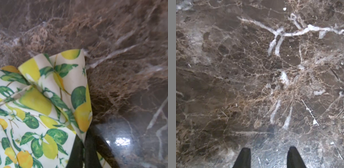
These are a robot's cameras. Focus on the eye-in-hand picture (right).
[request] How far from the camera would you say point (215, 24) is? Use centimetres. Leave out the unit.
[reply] 14.6
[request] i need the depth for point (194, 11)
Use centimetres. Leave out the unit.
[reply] 14.2
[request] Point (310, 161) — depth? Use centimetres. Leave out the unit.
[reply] 15.9
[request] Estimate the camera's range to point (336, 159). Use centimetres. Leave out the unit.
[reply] 16.7
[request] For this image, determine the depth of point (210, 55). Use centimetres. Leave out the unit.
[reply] 14.3
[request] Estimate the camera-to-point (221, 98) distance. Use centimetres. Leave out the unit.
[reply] 14.3
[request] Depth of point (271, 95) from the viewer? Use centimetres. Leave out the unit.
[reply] 15.4
